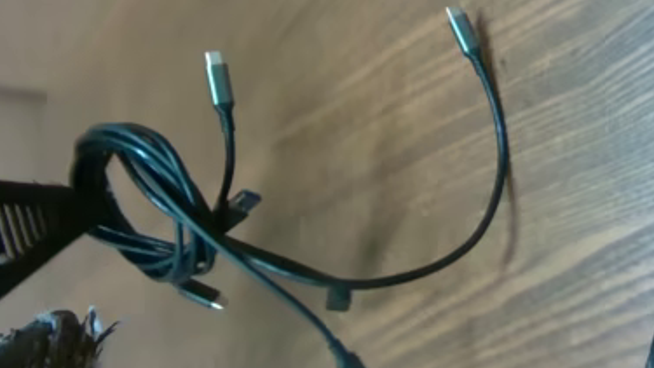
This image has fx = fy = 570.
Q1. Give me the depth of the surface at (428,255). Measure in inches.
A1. 14

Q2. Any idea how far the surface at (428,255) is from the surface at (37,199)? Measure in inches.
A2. 9

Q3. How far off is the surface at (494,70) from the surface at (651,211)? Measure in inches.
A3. 5

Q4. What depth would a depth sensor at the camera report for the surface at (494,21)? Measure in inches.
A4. 12

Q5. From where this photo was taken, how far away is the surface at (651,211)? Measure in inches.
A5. 10

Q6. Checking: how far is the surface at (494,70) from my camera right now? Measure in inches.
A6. 12

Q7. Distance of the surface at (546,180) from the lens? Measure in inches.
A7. 11

